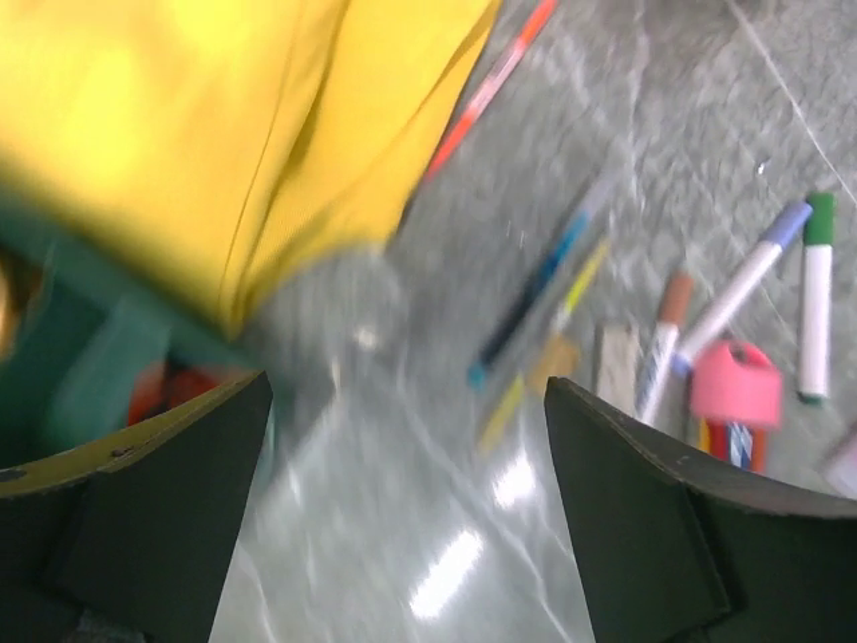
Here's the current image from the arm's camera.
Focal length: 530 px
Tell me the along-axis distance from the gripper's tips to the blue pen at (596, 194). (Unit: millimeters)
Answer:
Something like 171 mm.
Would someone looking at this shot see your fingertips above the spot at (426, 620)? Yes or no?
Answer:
Yes.
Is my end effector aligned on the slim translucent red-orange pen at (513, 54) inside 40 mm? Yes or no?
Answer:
no
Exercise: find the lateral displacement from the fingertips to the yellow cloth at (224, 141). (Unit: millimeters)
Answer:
Something like 95 mm to the left.
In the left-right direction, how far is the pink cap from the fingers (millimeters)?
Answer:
About 164 mm to the right, I think.
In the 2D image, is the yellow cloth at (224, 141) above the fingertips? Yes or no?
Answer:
Yes.
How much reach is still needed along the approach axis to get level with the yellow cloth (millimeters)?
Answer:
Estimated 148 mm.
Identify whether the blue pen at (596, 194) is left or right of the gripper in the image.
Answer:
The answer is right.
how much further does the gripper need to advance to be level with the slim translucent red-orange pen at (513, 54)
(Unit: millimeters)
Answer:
I'd say 231 mm.
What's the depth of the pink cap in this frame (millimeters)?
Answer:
It's about 266 mm away.
